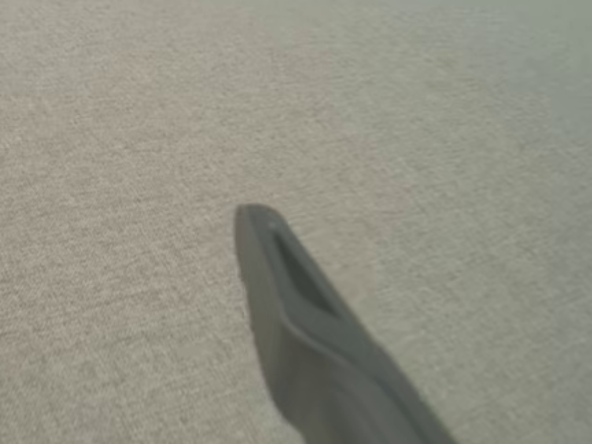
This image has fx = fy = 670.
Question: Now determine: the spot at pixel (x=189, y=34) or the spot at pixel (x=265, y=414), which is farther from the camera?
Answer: The spot at pixel (x=189, y=34)

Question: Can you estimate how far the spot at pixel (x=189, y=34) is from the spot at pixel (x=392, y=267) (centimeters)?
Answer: 15 cm

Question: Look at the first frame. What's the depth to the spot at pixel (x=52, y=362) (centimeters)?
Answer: 16 cm

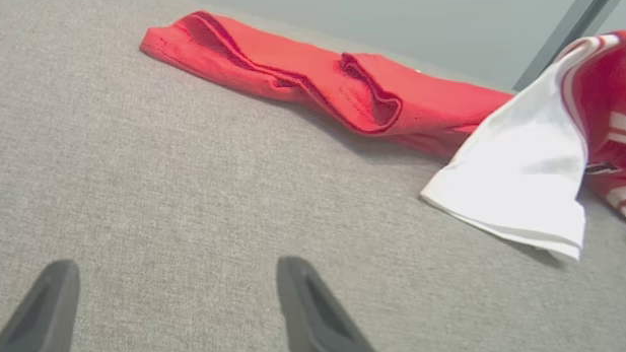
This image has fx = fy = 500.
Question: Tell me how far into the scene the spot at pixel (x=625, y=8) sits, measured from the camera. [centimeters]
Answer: 84 cm

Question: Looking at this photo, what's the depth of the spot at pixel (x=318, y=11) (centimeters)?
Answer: 78 cm

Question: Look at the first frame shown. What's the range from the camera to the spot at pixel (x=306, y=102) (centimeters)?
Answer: 29 cm

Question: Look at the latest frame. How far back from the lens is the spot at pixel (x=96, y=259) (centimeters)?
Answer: 18 cm

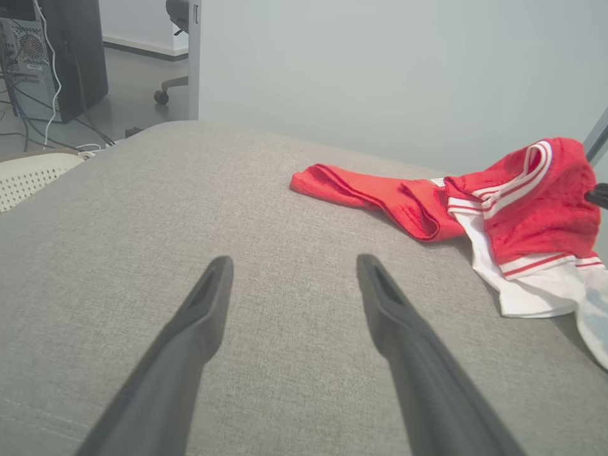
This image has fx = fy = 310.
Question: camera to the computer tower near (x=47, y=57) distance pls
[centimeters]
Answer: 105 cm

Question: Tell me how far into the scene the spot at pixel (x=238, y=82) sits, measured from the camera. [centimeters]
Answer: 74 cm

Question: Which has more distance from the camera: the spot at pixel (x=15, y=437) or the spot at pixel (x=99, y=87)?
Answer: The spot at pixel (x=99, y=87)

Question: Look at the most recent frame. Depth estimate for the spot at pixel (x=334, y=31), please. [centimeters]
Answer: 65 cm

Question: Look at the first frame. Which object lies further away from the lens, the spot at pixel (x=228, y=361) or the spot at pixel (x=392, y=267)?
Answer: The spot at pixel (x=392, y=267)

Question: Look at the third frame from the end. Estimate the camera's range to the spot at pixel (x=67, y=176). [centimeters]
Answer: 21 cm

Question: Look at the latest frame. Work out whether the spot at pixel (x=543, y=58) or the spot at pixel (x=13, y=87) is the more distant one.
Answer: The spot at pixel (x=13, y=87)

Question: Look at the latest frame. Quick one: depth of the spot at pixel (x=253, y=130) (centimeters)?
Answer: 50 cm

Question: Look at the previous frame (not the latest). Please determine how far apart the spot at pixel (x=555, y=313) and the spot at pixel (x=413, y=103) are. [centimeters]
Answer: 13 cm

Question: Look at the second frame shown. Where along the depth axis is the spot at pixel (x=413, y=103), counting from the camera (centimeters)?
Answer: 31 cm

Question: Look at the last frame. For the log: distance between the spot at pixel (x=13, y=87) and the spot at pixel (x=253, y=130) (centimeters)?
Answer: 126 cm

